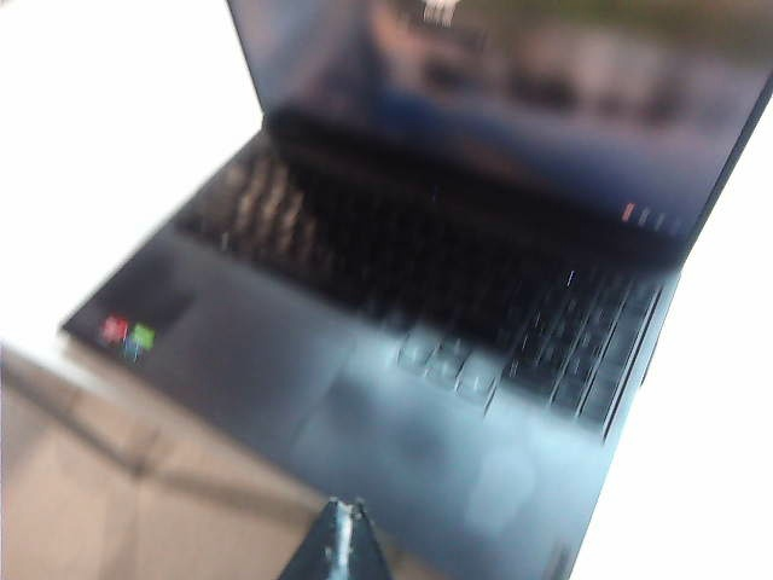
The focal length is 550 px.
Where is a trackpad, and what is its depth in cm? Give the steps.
Location: (245, 361)
Endpoints: (209, 420), (282, 301)
Apparent size = sqrt((282 - 209)^2 + (420 - 301)^2) = 140 px
True size: about 8.9 cm
Distance from the camera = focal length * true size / apparent size = 550 * 8.9 / 140 = 35.0 cm
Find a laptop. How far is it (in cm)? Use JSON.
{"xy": [412, 295], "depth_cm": 36.8}
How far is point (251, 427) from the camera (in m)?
0.33
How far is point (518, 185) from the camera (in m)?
0.39
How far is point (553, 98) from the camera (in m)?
0.32
